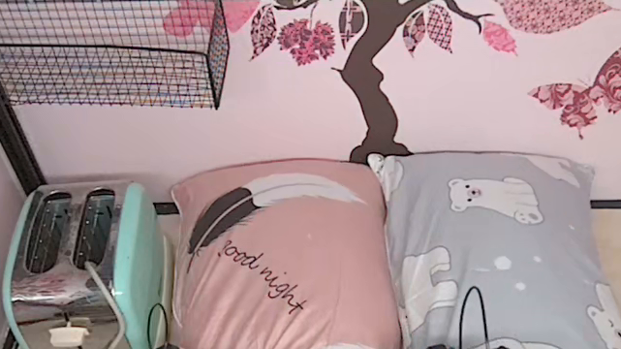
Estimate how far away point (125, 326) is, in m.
0.918
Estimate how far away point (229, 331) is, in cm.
92.3
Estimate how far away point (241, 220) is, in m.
1.022
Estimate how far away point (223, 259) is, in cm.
98.0
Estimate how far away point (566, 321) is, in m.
0.891
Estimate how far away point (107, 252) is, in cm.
92.6
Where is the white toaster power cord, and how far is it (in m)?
(113, 348), 0.940 m
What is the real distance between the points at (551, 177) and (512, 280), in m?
0.265
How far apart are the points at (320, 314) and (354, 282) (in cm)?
7.6
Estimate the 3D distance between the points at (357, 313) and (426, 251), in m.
0.146
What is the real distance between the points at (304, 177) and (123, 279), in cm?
32.7
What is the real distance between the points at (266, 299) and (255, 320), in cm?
3.5
